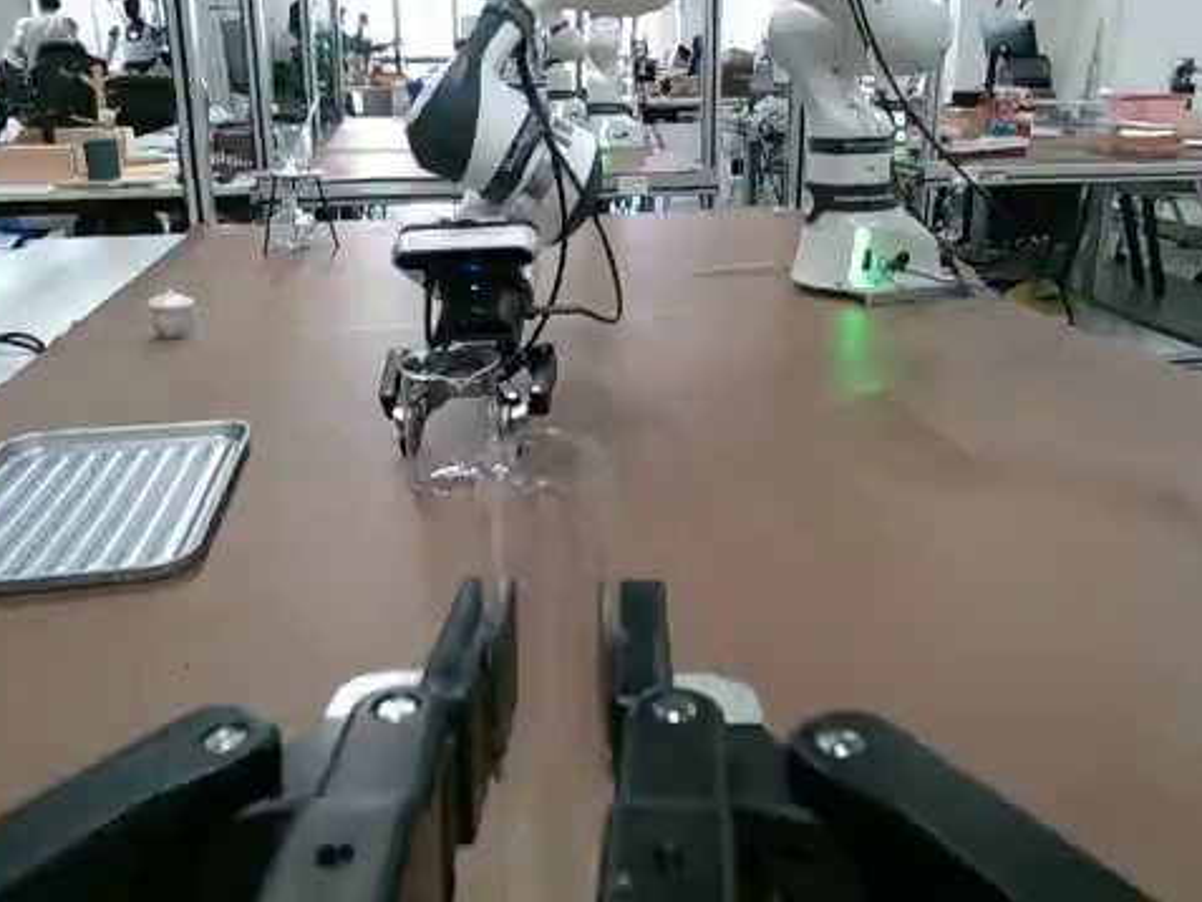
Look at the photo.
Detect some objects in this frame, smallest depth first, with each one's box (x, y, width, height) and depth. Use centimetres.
- small white cup: [149, 290, 48, 50]; 113.5 cm
- dark green cup: [83, 136, 38, 45]; 252.8 cm
- cardboard box: [1081, 131, 101, 28]; 301.6 cm

